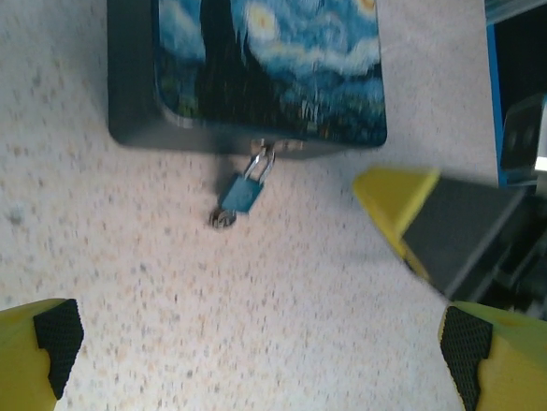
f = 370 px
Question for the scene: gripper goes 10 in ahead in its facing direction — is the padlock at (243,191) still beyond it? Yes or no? No.
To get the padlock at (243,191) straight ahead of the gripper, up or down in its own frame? Down.
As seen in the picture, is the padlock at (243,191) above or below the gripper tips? Above.
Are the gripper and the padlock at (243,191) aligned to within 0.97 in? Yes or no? No.
